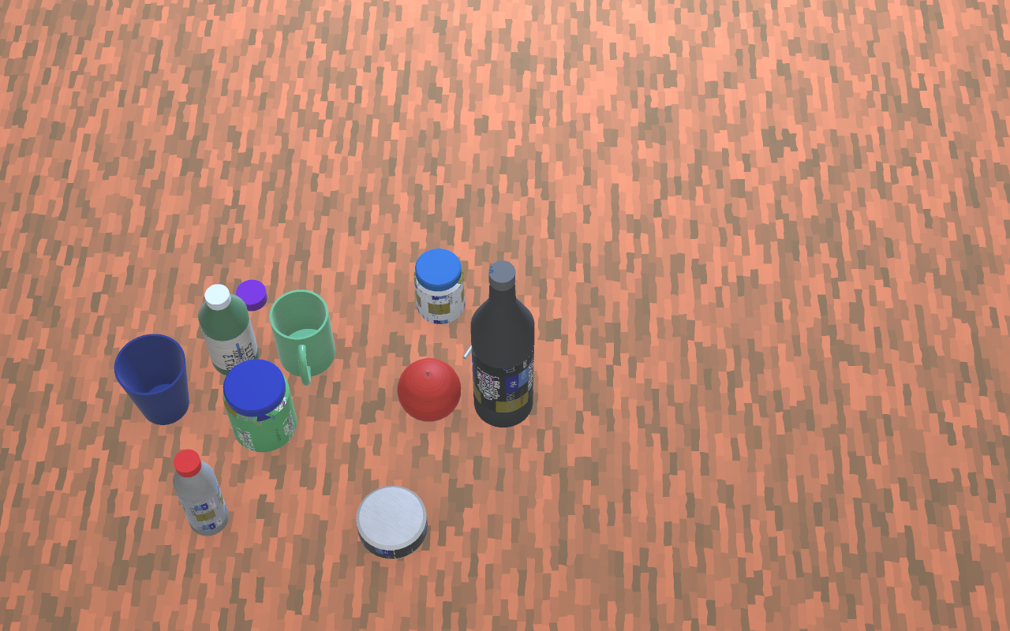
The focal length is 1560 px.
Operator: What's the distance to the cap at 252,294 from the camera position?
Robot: 2.07 m
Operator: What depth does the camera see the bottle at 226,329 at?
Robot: 1.94 m
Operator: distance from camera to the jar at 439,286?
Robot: 1.99 m
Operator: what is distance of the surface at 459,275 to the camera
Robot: 2.00 m
